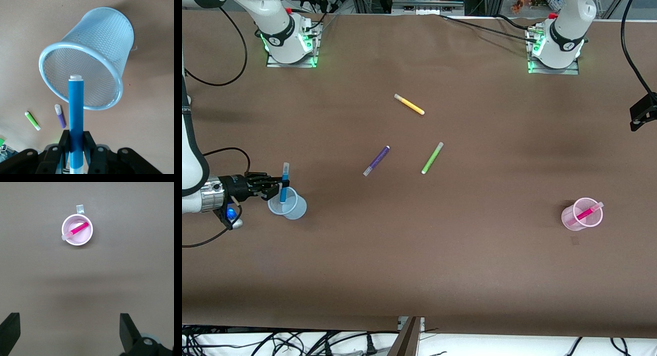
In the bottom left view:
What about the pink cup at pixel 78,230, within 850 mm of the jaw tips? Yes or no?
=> Yes
